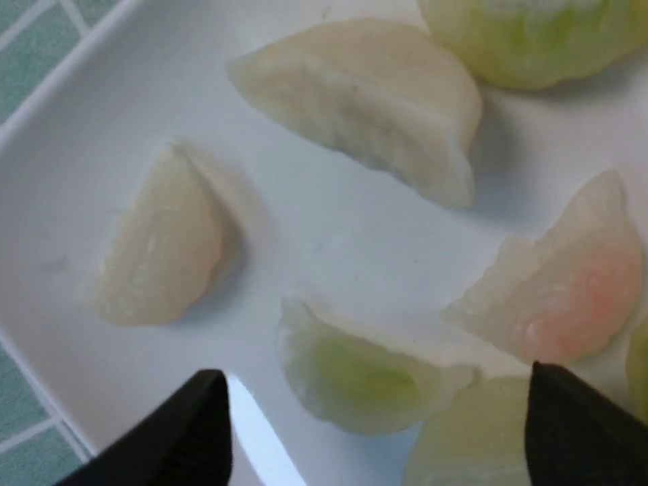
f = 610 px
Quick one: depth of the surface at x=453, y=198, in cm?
13.5 cm
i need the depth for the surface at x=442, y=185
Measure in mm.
134 mm
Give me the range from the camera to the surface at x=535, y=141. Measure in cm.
13.8 cm
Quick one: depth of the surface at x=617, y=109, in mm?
132 mm
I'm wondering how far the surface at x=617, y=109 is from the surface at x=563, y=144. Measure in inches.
0.5 in
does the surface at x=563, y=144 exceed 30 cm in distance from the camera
no
